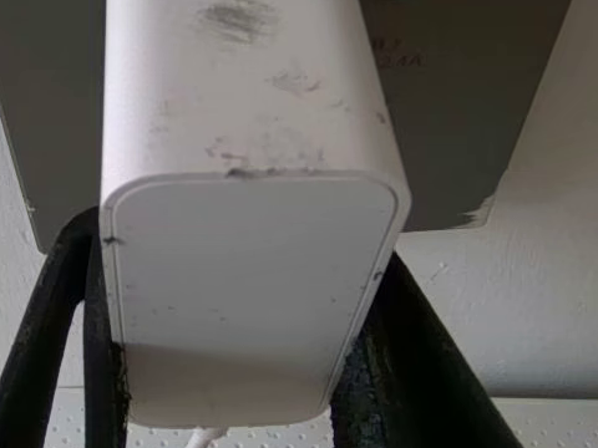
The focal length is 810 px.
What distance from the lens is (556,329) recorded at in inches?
7.49

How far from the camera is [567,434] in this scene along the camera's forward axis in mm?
215

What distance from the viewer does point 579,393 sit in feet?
0.719

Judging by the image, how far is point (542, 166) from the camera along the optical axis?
146mm

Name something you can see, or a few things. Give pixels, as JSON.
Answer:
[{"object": "wall socket", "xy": [447, 57]}, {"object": "adapter", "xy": [242, 118]}]

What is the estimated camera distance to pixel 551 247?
6.48 inches

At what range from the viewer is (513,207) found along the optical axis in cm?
15.3
